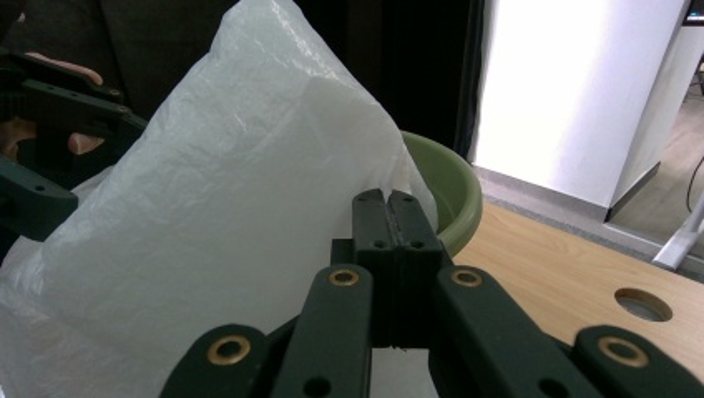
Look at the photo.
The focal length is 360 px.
How big is the depth gap between the surface at <588, 226> and the surface at <238, 62>? Answer in centimeters. Leave out the unit.

147.0

How far does the camera sit from the surface at <631, 267>? Answer in centimeters. Leave out the unit.

43.6

What depth does the camera see the surface at <263, 237> at? Answer in centimeters. Leave out the unit.

13.0

Can you tell how far the surface at <575, 121> is from the camera? Answer in centimeters. Leave out the unit.

156.4

Tell me: the surface at <517, 234> or the surface at <261, 116>, which is nearer the camera?

surface at <261, 116>

